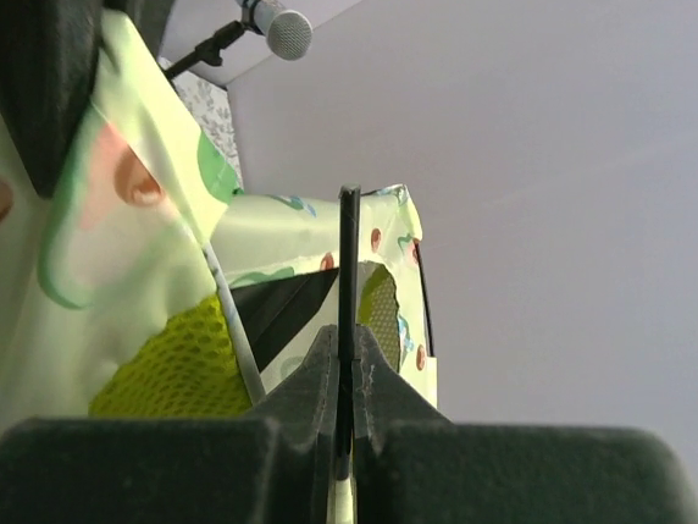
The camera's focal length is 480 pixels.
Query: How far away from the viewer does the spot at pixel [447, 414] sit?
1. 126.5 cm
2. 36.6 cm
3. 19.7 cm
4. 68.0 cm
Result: 4. 68.0 cm
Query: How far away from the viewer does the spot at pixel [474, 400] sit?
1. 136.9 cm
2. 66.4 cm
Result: 2. 66.4 cm
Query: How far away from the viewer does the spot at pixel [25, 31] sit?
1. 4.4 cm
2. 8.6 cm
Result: 2. 8.6 cm
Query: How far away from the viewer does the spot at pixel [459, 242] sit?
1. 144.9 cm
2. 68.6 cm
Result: 2. 68.6 cm
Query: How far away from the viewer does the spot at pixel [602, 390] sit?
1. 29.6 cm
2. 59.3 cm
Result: 2. 59.3 cm
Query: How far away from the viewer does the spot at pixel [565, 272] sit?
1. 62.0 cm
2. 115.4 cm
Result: 1. 62.0 cm
